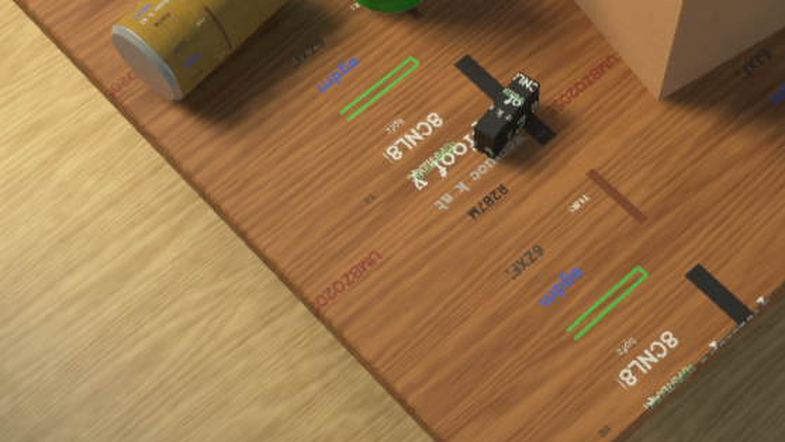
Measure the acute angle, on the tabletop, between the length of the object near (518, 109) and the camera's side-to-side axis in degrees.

52

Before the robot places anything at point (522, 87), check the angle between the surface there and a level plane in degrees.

1

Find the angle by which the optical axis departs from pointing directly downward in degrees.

27

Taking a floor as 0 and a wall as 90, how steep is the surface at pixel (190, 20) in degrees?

31

